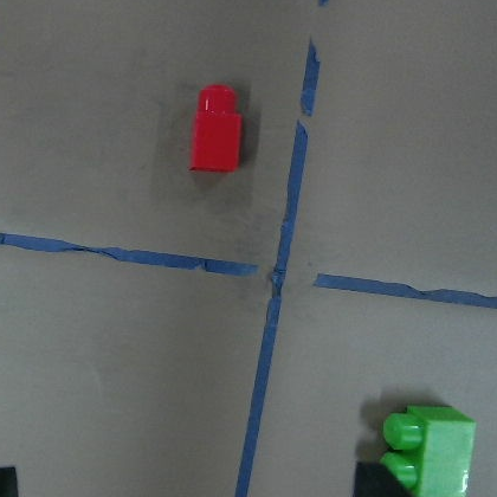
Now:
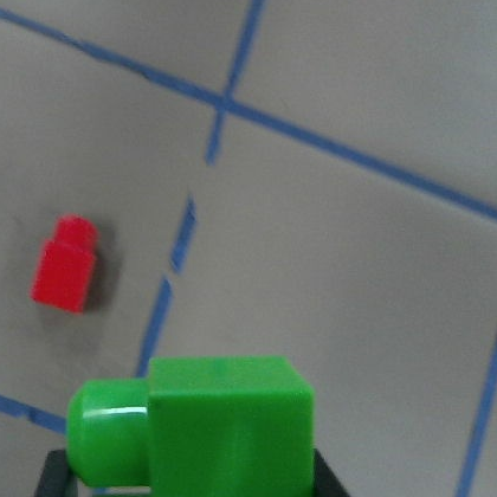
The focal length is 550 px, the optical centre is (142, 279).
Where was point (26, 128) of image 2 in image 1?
[146, 12]
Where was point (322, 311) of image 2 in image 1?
[448, 121]
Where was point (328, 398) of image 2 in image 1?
[463, 198]
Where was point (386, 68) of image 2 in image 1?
out of view
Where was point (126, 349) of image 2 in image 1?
[275, 194]
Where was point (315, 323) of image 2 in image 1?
[443, 133]
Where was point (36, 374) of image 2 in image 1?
[203, 232]
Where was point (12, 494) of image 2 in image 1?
[205, 332]
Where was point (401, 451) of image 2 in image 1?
out of view
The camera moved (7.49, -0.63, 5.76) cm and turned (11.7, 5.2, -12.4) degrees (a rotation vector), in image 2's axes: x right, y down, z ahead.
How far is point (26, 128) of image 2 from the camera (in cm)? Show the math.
Match in image 1: (146, 12)
Lens distortion: small
Corrected for the turn = (146, 12) rotated by (-11.7, -5.2, 12.4) degrees = (139, 141)
Disparity in x = 139 − 26 = 113 px
Pixels from centre = 139 − 142 = -3 px
Depth = (focal length × move right − pixels from centre × move ahead) / disparity = (550 × 7.49 − (-3) × 5.76) / 113 = (4119.5 − (-17.28)) / 113 = 4136.78 / 113 = 36.6 cm
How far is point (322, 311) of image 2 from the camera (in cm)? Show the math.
Match in image 1: (448, 121)
Lens distortion: small
Corrected for the turn = (448, 121) rotated by (-11.7, -5.2, 12.4) degrees = (392, 300)
Disparity in x = 392 − 322 = 70 px
Pixels from centre = 392 − 142 = 250 px
Depth = (focal length × move right − pixels from centre × move ahead) / disparity = (550 × 7.49 − 250 × 5.76) / 70 = (4119.5 − 1440) / 70 = 2679.5 / 70 = 38.3 cm
